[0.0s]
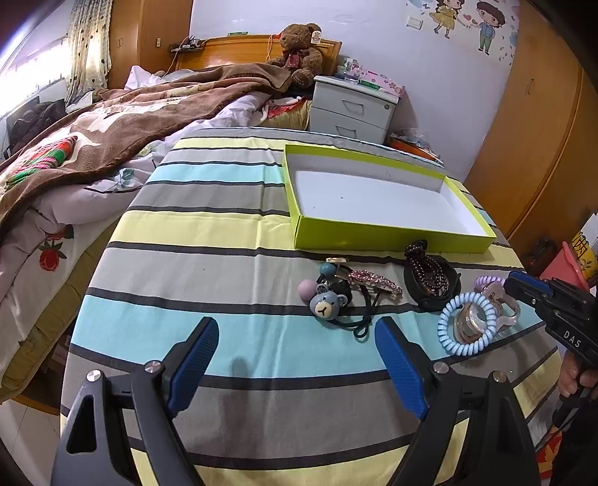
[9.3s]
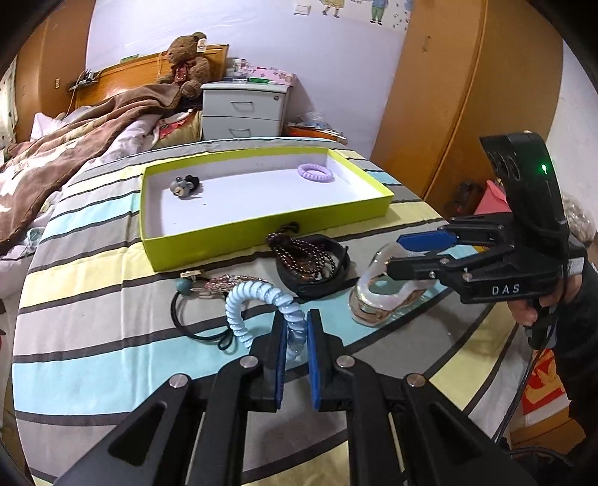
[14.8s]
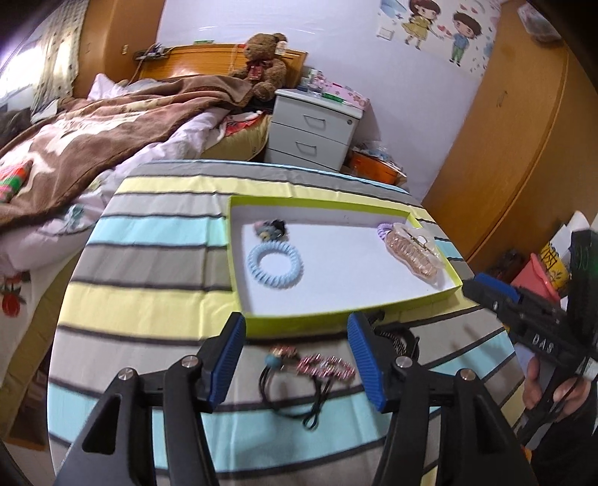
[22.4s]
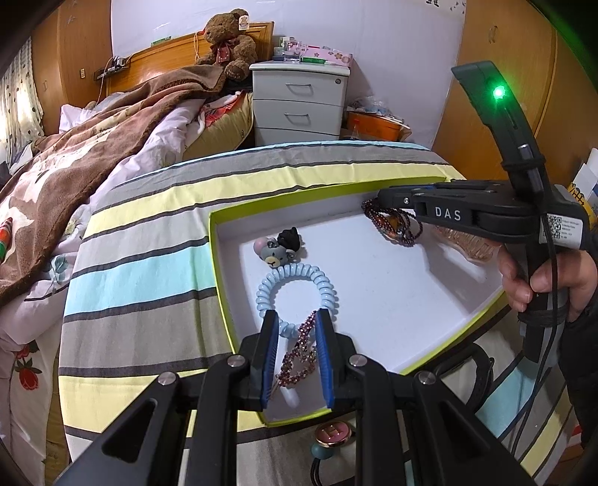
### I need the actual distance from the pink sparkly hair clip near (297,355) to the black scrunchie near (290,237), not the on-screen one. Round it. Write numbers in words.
Three inches

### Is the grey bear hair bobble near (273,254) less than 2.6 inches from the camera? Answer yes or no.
No

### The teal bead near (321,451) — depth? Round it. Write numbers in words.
Four inches

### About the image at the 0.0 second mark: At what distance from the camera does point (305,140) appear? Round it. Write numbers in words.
Fourteen inches

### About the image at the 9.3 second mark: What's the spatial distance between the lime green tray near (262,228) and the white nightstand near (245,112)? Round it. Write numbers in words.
Thirty-eight inches

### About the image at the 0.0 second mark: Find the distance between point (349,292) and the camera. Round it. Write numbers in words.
Six inches

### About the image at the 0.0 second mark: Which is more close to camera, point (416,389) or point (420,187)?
Point (416,389)

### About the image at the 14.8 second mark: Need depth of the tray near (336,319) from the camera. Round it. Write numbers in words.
Seven inches

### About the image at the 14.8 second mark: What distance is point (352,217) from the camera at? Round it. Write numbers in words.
Twelve inches

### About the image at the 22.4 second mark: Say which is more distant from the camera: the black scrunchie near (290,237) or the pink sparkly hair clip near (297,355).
The black scrunchie

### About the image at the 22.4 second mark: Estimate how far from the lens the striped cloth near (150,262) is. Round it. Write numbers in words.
Seven inches

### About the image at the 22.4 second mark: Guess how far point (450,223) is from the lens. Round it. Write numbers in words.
Four inches

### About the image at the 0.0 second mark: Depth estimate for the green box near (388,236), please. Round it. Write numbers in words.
Seven inches

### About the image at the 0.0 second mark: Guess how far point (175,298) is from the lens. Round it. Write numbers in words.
Six inches

